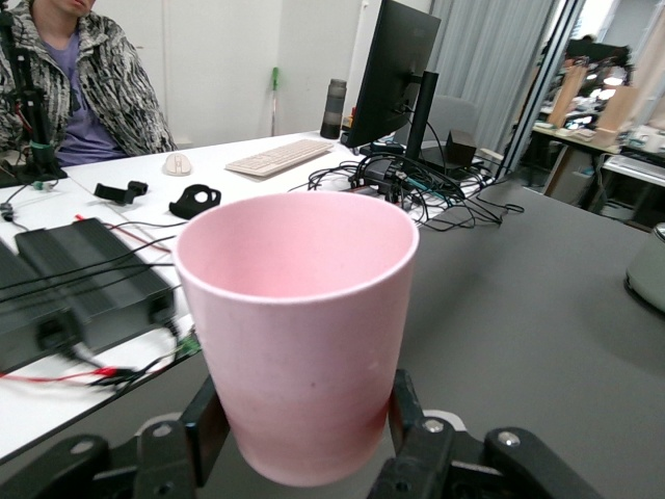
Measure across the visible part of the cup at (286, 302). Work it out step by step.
Real size: about 9.8 cm
Opposite edges: (258, 471), (305, 192)
Size in pixels = sqrt((305 - 258)^2 + (471 - 192)^2) = 283 px
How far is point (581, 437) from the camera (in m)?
0.516
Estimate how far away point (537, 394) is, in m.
0.568
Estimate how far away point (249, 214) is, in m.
0.144
